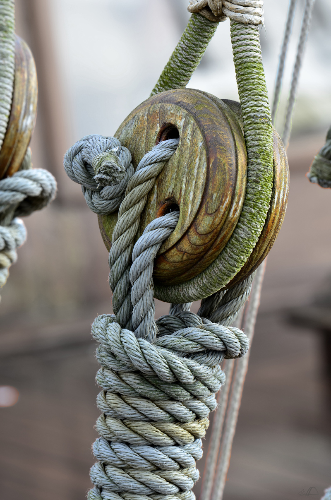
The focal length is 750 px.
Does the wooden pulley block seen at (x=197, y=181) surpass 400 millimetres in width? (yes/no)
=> No
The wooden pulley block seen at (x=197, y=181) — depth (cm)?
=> 58.7
